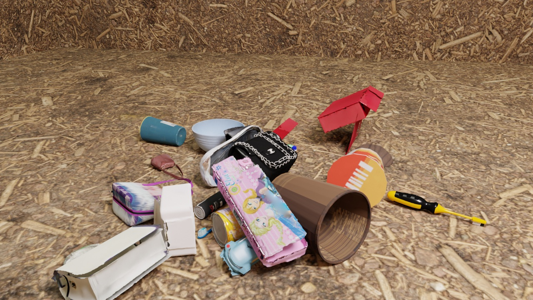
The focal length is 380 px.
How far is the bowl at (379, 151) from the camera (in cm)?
106.6
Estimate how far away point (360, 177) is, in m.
0.80
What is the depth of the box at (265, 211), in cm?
67.4
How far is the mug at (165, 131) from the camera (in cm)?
115.6
